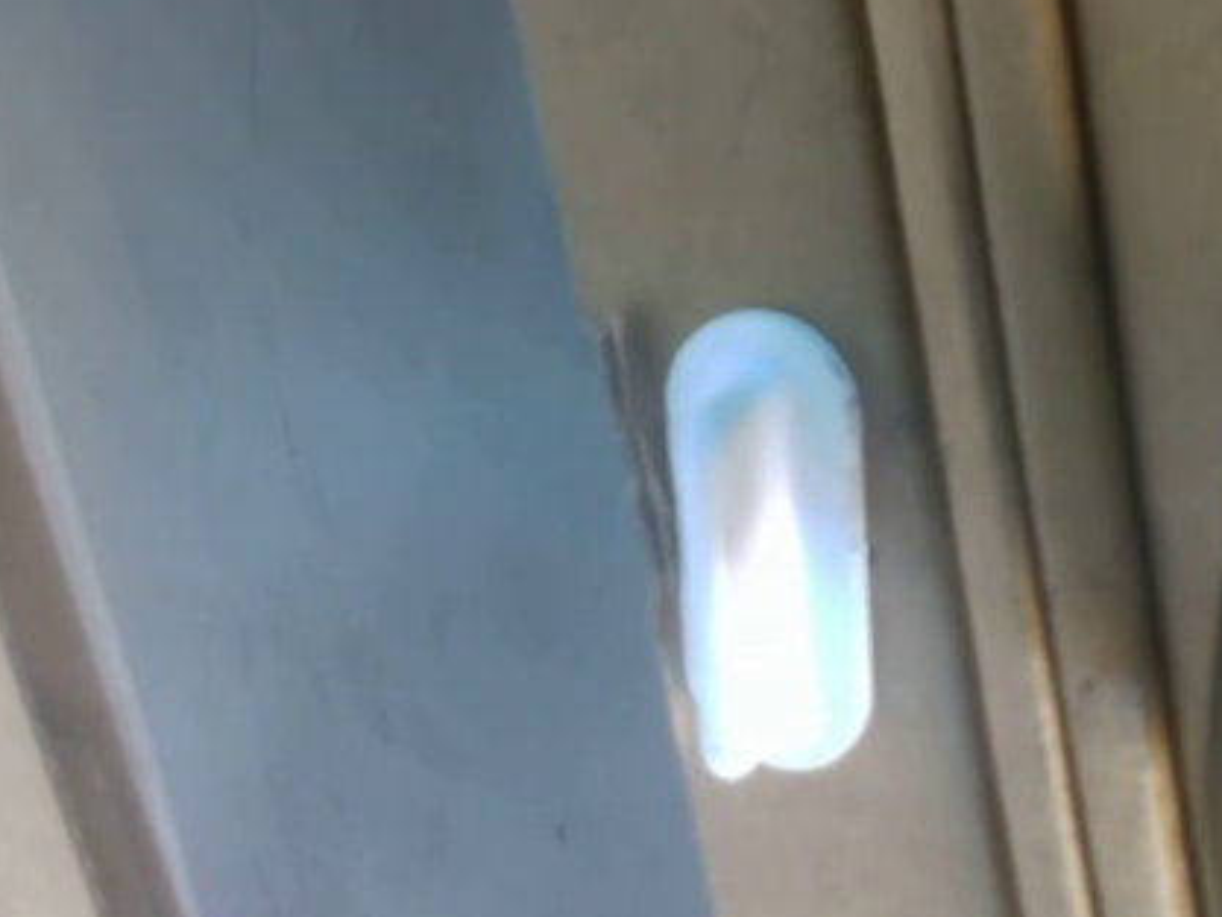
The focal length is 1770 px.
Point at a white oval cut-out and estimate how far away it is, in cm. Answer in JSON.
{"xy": [760, 394], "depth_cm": 13.2}
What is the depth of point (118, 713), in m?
0.187
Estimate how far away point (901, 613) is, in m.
0.140
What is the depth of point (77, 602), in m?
0.184
